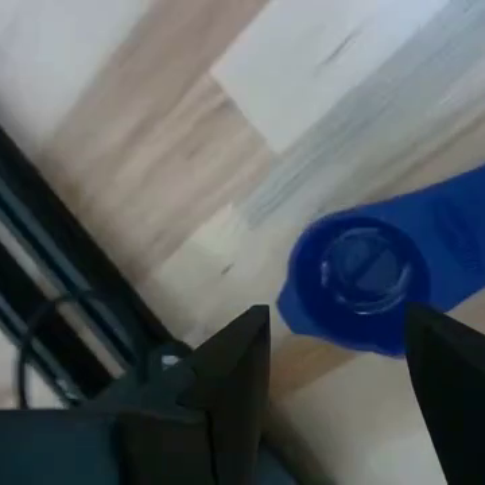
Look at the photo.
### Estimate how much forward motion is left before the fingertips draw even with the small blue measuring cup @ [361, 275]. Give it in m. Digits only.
0.059

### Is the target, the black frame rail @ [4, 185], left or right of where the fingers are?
left

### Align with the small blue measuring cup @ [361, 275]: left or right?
right

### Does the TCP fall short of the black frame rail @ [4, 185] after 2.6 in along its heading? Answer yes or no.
Yes

